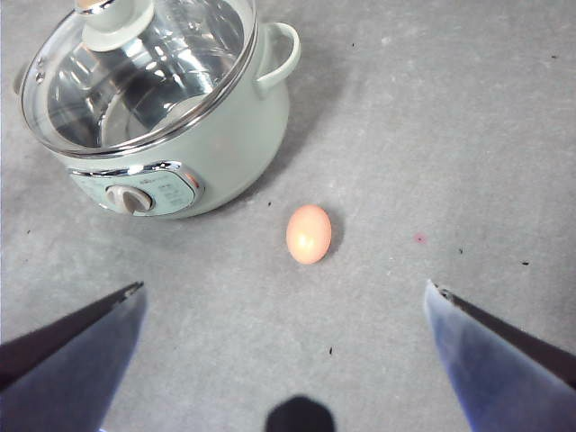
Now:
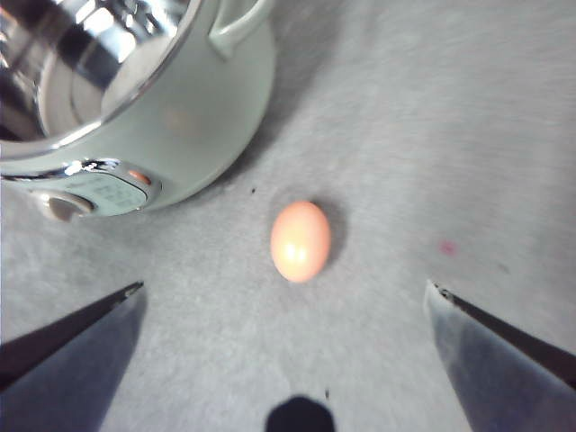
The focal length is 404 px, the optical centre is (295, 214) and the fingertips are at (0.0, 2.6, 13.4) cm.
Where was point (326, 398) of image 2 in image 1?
[329, 355]
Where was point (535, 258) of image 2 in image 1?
[482, 242]
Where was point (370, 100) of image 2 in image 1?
[359, 138]
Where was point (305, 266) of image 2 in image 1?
[313, 251]
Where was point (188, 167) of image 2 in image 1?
[226, 177]
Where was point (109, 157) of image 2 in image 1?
[174, 160]
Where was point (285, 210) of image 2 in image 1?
[297, 211]
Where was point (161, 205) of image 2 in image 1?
[200, 209]
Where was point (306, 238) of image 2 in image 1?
[313, 230]
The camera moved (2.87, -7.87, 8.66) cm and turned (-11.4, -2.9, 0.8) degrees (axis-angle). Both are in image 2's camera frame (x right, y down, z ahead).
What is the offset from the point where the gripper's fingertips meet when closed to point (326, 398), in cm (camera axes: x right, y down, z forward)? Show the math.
Same point in image 1: (329, 355)
Lens distortion: small
With the camera's turn undone = (329, 355) rotated by (11.4, 2.9, -0.8) degrees = (349, 270)
Shift in y = 270 - 398 = -128 px
Pixels from centre = 270 - 214 = 56 px
Depth = (focal length * move down - pixels from centre * move ahead) / shift = (404 * (-7.87) - 56 * 8.66) / (-128) = (-3179.48 - 484.96) / (-128) = -3664.44 / (-128) = 28.6 cm
Right of the camera = (x - centre x) * depth / focal length = (326 - 295) * 28.6 / 404 = 2.2 cm
Down from the camera = (y - centre y) * depth / focal length = (398 - 214) * 28.6 / 404 = 13.0 cm
From the fingertips = (right, down, depth) - fingertips = (2.2, 13.0, 28.6) - (0.0, 2.6, 13.4) = (2.2, 10.4, 15.2) cm
Would the fingertips close on that exact spot? no
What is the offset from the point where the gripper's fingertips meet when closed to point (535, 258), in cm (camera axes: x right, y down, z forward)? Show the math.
Same point in image 1: (482, 242)
Lens distortion: small
With the camera's turn undone = (482, 242) rotated by (11.4, 2.9, -0.8) degrees = (509, 158)
Shift in y = 158 - 258 = -100 px
Pixels from centre = 158 - 214 = -56 px
Depth = (focal length * move down - pixels from centre * move ahead) / shift = (404 * (-7.87) - (-56) * 8.66) / (-100) = (-3179.48 - (-484.96)) / (-100) = -2694.52 / (-100) = 26.9 cm
Right of the camera = (x - centre x) * depth / focal length = (535 - 295) * 26.9 / 404 = 16.0 cm
Down from the camera = (y - centre y) * depth / focal length = (258 - 214) * 26.9 / 404 = 2.9 cm
From the fingertips = (right, down, depth) - fingertips = (16.0, 2.9, 26.9) - (0.0, 2.6, 13.4) = (16.0, 0.3, 13.5) cm
Would the fingertips close on that exact spot? no
